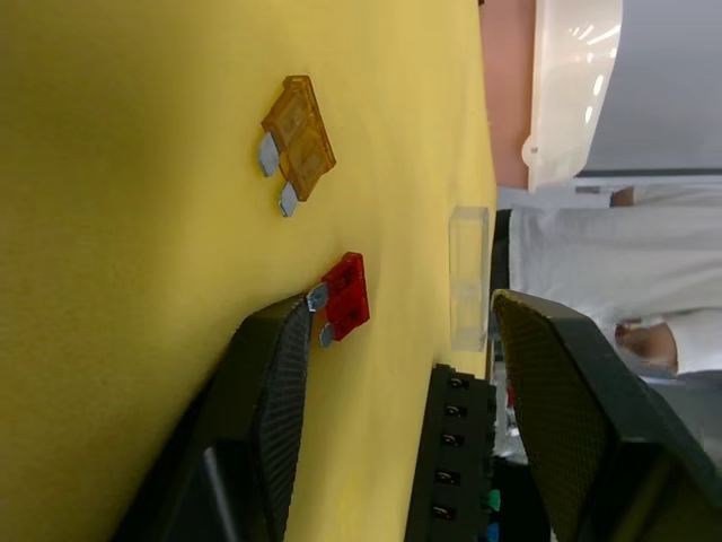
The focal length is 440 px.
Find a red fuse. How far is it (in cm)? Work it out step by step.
Pixel: (342, 290)
Edge pixels: (333, 267), (342, 339)
Size in the image = sqrt((342 - 333)^2 + (339 - 267)^2) = 73 px
Physical size ≈ 1.7 cm
Depth = focal length * physical size / size in the image = 440 * 1.7 / 73 = 10.2 cm
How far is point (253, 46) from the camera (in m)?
0.075
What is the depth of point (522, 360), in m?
0.082
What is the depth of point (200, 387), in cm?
6.4
